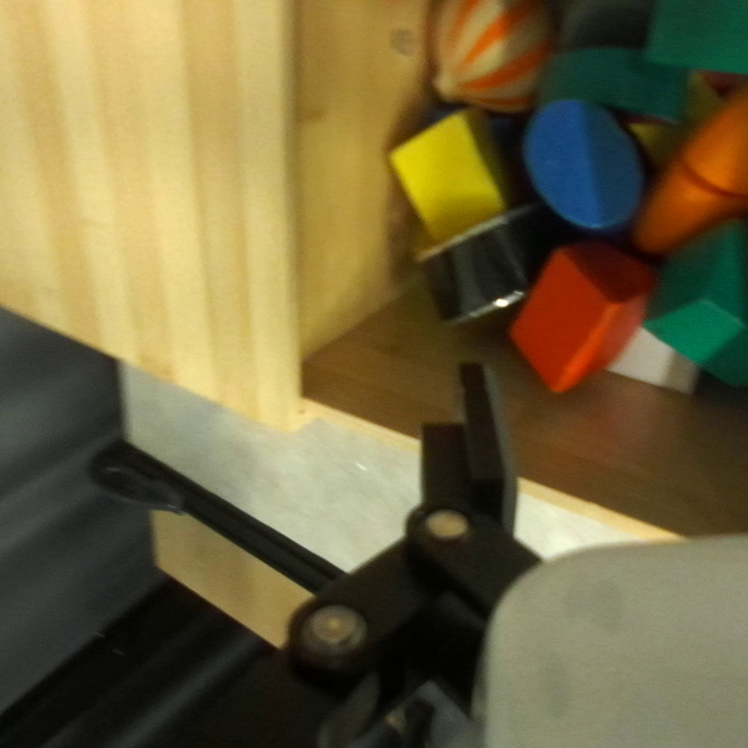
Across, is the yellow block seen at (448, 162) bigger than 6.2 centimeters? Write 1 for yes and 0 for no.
0
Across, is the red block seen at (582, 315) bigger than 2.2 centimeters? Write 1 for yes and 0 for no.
1
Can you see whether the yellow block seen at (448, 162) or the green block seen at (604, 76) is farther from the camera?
The yellow block.
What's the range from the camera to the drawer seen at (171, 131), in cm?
Approx. 24.0 centimeters.
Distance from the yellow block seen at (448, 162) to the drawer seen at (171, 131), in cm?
Approx. 9.9 centimeters.
